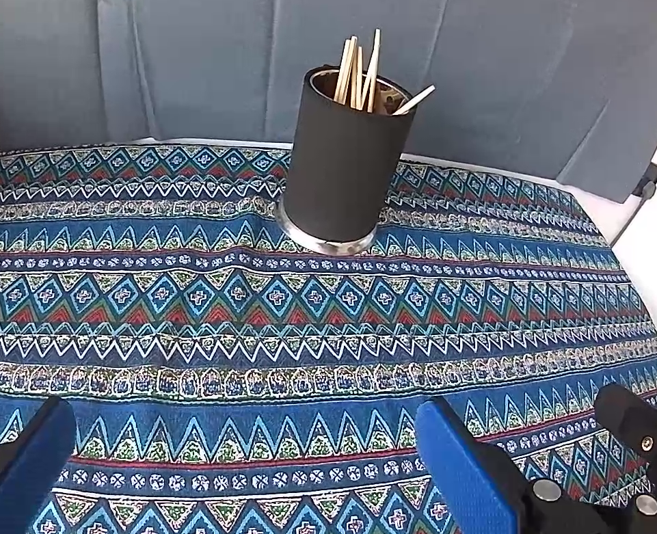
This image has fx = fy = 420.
### Tell me the distance from the viewpoint to the spot at column 344, row 369. Measure in cm.
That's 35.9 cm.

### The spot at column 553, row 254 or the spot at column 511, row 396: which one is farther away from the camera?
Looks like the spot at column 553, row 254.

### The spot at column 523, row 278 further away than the spot at column 41, row 255? (yes/no)
Yes

### What distance separates the spot at column 243, row 519 from the camera? Measure in cm.
25.5 cm, roughly.

### distance the spot at column 31, row 119 and the spot at column 243, row 519
Measure in cm.
That's roughly 53.7 cm.

